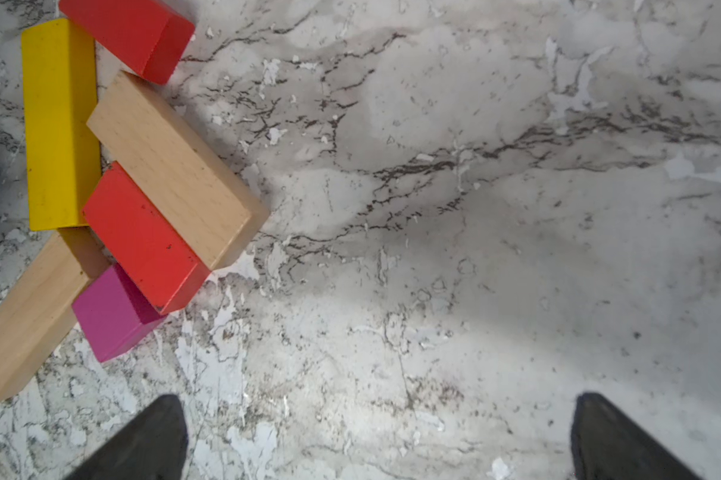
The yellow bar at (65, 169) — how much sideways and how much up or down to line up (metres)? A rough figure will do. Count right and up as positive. (-0.14, 0.01)
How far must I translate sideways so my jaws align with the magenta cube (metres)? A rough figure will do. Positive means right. -0.11
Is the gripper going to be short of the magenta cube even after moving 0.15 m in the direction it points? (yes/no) No.
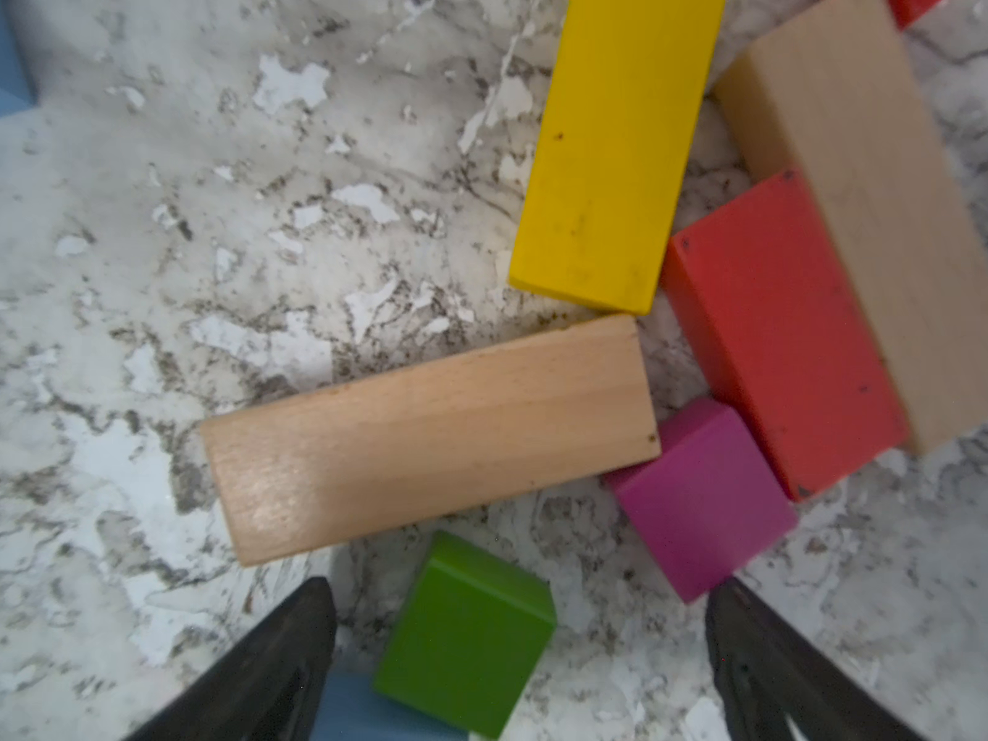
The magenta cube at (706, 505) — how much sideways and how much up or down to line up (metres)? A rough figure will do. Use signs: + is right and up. (0.04, 0.02)
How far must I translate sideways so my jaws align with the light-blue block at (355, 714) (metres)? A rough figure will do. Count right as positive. -0.03
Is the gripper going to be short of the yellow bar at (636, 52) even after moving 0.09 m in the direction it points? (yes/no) No.
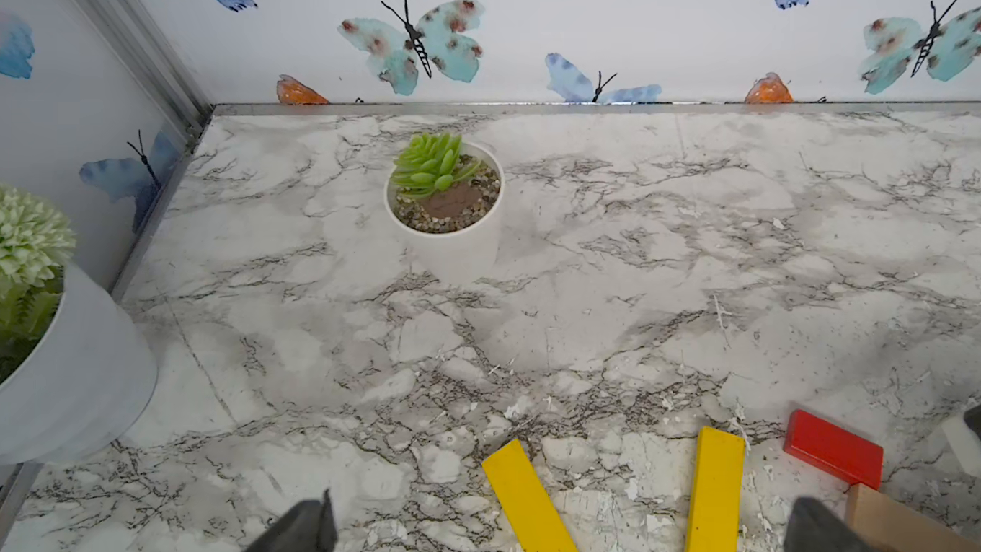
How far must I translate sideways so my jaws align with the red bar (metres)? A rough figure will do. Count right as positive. 0.20
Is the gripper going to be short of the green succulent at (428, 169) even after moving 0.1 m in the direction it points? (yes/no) Yes.
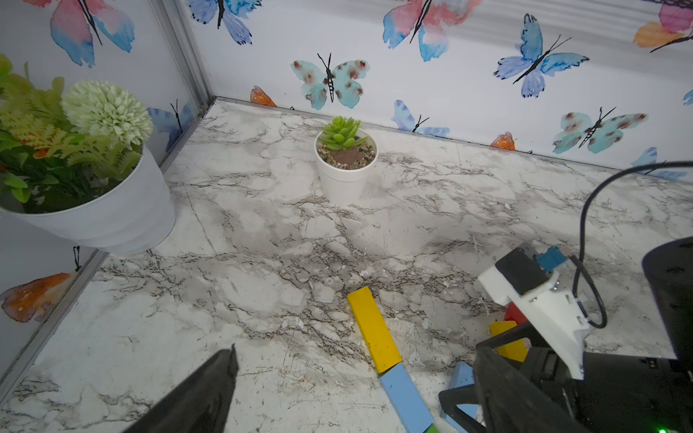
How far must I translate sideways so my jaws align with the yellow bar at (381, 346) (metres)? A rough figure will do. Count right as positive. 0.04
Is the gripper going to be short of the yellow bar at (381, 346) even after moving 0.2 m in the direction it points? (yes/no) No.
